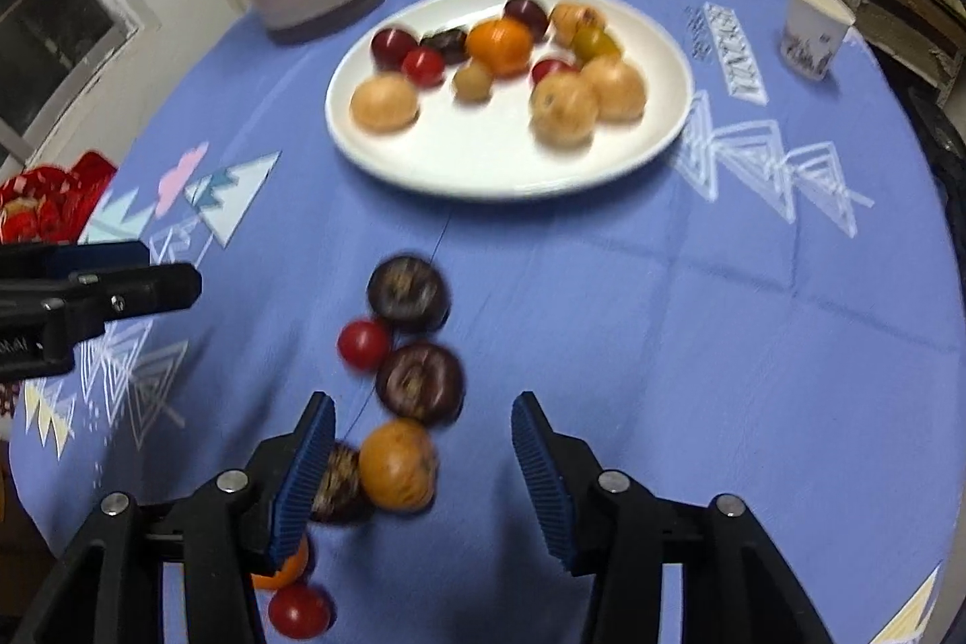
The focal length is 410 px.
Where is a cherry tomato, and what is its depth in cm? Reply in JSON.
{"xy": [364, 344], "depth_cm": 19.8}
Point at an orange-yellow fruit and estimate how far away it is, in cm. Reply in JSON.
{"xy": [398, 466], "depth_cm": 15.6}
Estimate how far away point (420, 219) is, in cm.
24.3
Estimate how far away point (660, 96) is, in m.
0.216
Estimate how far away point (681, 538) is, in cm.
6.1
